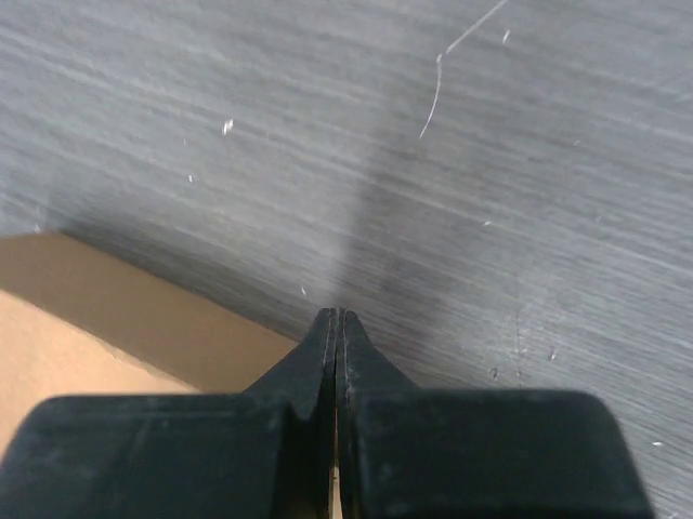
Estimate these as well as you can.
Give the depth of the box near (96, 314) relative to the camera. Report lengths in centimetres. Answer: It's roughly 15.2 centimetres from the lens.
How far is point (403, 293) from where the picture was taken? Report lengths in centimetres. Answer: Maybe 17.6 centimetres.
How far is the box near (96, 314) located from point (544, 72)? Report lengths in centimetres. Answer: That's roughly 18.2 centimetres.
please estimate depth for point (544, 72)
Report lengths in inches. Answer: About 5.9 inches.
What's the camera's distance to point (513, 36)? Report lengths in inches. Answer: About 5.9 inches.
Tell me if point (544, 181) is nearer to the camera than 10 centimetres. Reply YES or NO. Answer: NO
